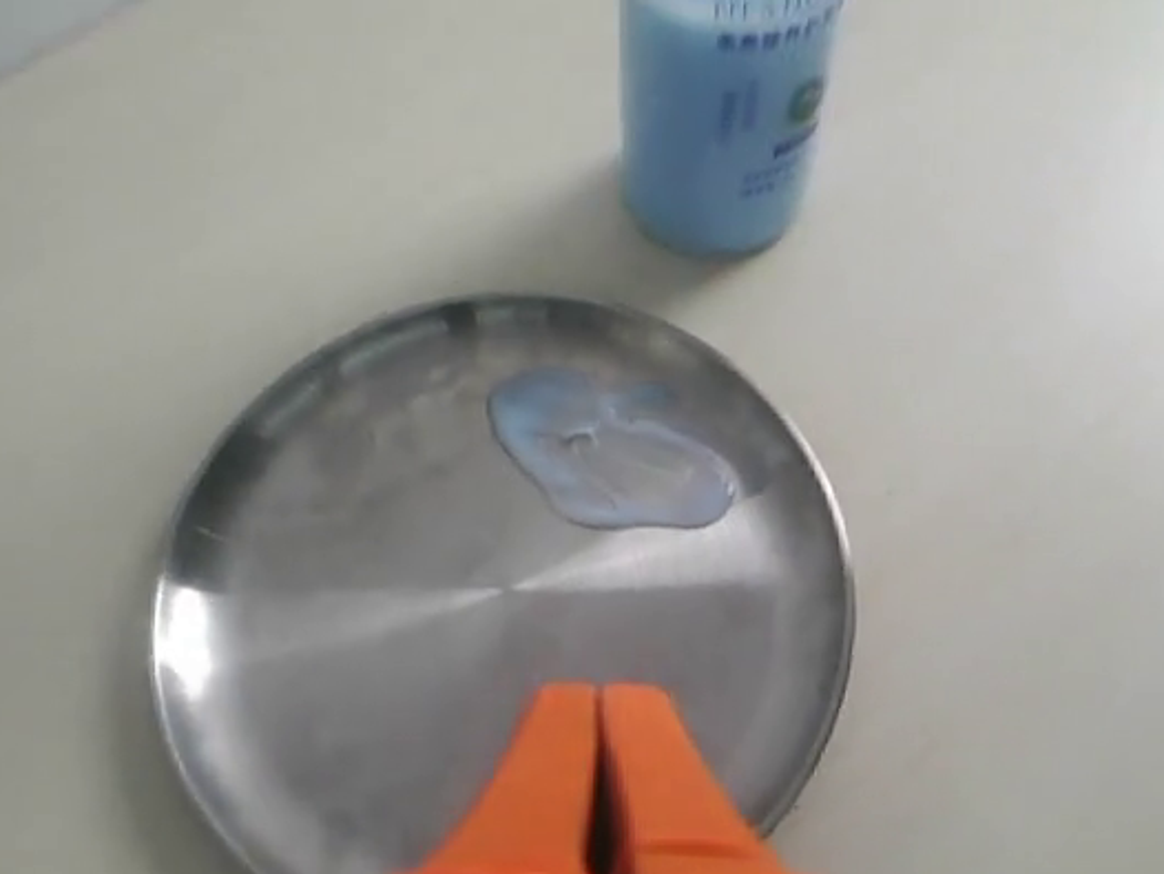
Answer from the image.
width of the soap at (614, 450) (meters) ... 0.087
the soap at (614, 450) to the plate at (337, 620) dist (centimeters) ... 12.9
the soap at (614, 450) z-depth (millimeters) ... 447
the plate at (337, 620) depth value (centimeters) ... 41.8
